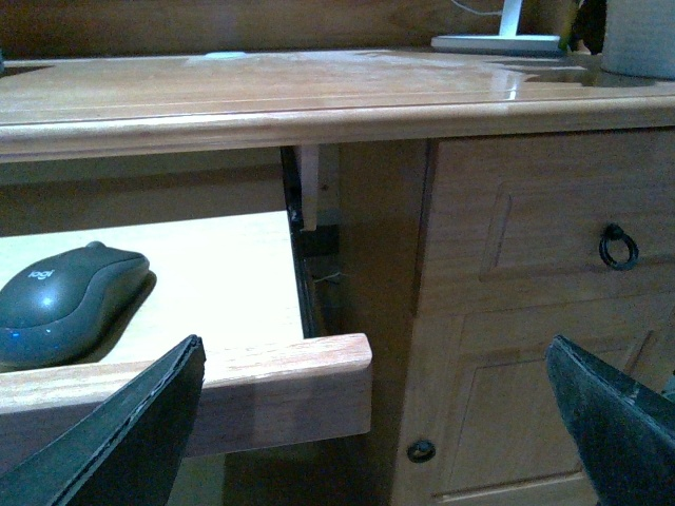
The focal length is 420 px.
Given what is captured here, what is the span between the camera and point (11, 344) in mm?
184

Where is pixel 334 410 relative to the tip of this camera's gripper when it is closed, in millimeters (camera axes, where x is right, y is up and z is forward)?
(-9, -45, 85)

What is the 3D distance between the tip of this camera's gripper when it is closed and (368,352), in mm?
82

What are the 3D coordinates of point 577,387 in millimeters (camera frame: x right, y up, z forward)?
(52, -28, 90)

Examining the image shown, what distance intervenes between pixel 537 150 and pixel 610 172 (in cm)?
8.4

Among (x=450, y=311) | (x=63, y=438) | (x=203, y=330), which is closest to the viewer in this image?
(x=63, y=438)

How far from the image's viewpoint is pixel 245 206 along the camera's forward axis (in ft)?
1.12

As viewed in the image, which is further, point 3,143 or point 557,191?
point 557,191

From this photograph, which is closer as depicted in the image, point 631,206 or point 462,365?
point 631,206

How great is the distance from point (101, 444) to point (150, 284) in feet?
0.67

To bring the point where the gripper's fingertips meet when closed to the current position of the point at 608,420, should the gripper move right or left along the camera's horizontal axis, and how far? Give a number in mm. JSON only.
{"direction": "right", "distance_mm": 45}

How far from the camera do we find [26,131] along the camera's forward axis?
11.33 inches

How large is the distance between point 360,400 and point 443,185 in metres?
0.24

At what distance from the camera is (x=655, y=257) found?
0.46m

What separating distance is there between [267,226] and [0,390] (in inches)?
7.29

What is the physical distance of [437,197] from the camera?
0.38 meters

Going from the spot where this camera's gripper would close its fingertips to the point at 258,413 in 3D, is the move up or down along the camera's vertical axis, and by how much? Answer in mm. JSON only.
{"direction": "down", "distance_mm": 44}

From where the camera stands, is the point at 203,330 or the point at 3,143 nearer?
the point at 203,330

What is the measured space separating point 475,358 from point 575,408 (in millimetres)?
438

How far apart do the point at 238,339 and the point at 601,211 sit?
1.243ft

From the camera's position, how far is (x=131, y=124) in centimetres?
29.9

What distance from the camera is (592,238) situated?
16.80 inches

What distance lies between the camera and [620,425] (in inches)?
3.09

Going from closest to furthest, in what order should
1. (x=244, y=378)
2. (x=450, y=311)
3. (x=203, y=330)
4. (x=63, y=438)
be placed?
(x=63, y=438) < (x=244, y=378) < (x=203, y=330) < (x=450, y=311)

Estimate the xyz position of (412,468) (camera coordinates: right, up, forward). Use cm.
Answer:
(11.0, -30.9, 61.2)

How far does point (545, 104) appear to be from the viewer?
1.120ft

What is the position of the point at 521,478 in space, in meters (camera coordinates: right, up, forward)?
(0.296, -0.356, 0.672)
